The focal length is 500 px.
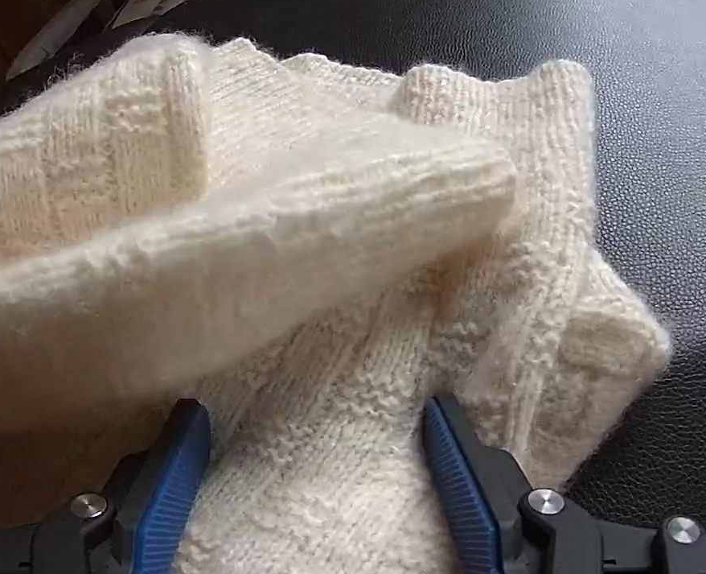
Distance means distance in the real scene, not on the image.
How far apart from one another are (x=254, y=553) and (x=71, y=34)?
99.4 centimetres

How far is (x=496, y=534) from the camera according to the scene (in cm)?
7.5

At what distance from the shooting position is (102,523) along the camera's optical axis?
0.230ft

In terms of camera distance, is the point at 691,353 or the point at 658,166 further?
the point at 658,166

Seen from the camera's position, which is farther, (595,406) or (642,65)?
(642,65)

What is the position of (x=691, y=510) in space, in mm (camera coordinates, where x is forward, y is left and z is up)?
(111, -103, -67)

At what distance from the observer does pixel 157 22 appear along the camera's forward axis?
0.412m

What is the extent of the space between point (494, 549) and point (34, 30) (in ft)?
5.371

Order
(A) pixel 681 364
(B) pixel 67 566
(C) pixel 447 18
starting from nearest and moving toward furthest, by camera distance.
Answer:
(B) pixel 67 566, (A) pixel 681 364, (C) pixel 447 18

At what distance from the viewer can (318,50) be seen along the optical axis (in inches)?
10.85

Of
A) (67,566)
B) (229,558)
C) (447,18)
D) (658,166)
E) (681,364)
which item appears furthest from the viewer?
(447,18)

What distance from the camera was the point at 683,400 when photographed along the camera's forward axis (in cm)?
12.7

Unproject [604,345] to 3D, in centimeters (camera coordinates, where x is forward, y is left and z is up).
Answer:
(11.1, -6.2, -1.5)

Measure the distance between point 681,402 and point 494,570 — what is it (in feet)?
0.322

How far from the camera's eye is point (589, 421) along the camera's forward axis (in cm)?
11.1

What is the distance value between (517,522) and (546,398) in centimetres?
4.3

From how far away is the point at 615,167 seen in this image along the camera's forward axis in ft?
0.576

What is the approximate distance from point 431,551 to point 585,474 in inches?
2.36

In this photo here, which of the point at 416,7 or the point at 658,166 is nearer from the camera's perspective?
the point at 658,166

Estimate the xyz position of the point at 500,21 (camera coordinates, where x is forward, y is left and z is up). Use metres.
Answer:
(0.239, -0.085, 0.147)

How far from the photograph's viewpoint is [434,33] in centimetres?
25.0

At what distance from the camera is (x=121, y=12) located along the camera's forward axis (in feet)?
2.438
